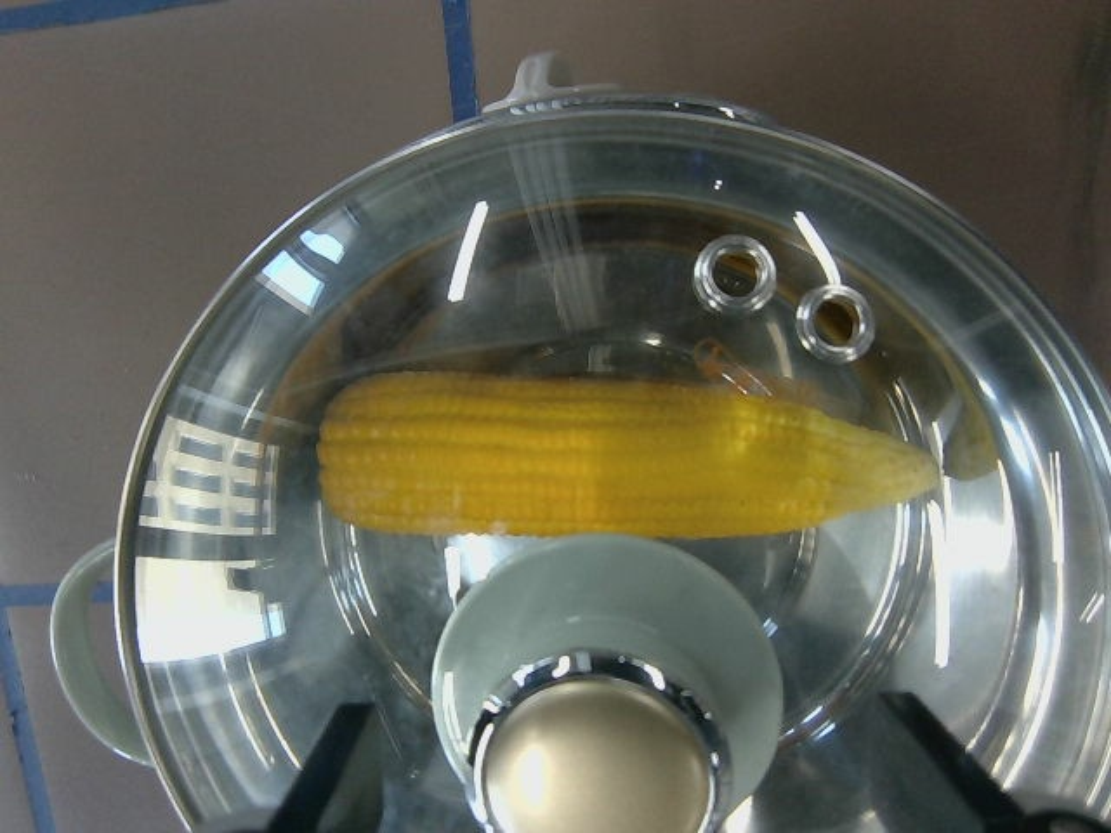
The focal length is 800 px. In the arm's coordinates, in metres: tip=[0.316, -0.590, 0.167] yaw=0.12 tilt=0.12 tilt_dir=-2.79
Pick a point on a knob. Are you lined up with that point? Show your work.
Knob: pixel (599, 764)
Going straight down, the gripper lands at: (620, 712)
Gap right in the image ≈ -0.002 m
Gap up in the image ≈ 0.008 m, after correcting for the viewing angle (in raw pixels, the point is below the landing spot)
Image right, in the arm's axes = (cos(yaw), sin(yaw)) = (cos(0.12), sin(0.12)) = (0.993, 0.120)
Image up, in the arm's axes = (-sin(yaw), cos(yaw)) = (-0.120, 0.993)
Move = gap right × image right + gap up × image up = -0.002 × (0.993, 0.120) + 0.008 × (-0.120, 0.993) = (-0.003, 0.008) m
New position = tip + move = (0.316, -0.590) + (-0.003, 0.008) = (0.313, -0.582) m
Length of the move = √((-0.003)² + 0.008²) = 0.009 m
Lined up (within 0.02 m)? 0.009 < 0.02, so yes
